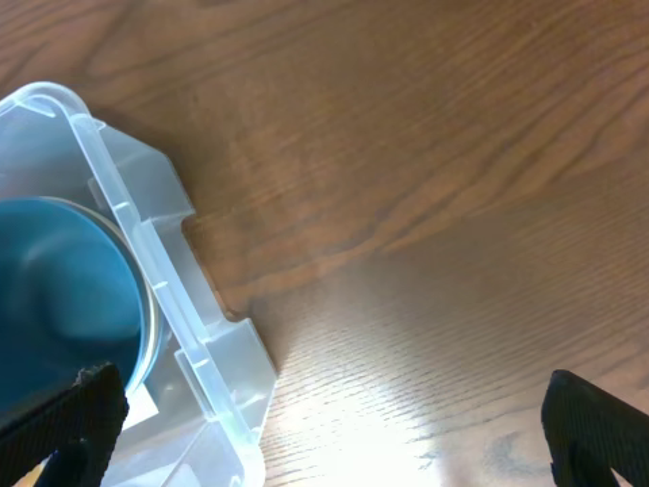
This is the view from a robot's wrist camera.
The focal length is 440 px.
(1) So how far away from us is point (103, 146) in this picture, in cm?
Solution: 25.4 centimeters
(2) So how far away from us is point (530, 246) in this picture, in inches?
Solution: 13.8 inches
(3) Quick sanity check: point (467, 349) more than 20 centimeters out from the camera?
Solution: yes
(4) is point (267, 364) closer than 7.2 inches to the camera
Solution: no
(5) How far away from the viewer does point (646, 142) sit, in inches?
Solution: 13.1 inches
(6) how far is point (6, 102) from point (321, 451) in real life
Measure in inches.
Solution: 13.7 inches
